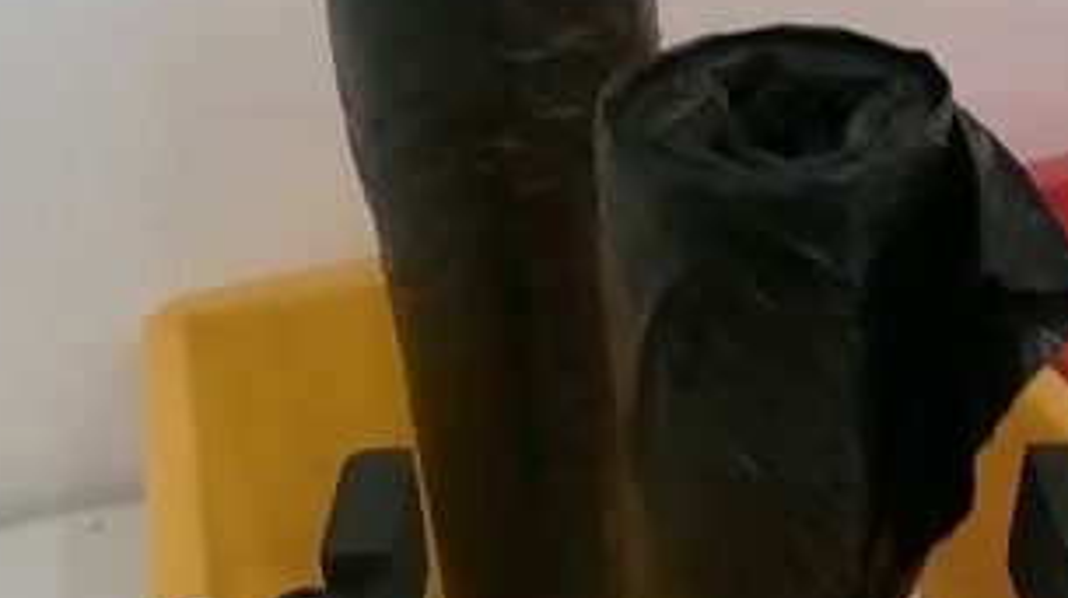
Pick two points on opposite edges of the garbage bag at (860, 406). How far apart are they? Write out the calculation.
Physical size ≈ 4.9 cm
Endpoints: (616, 415), (1015, 401)
Size in the image = √((1015 - 616)² + (415 - 401)²) = 399 px
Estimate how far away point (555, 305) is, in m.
0.26
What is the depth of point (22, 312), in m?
0.34
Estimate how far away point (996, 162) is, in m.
0.16
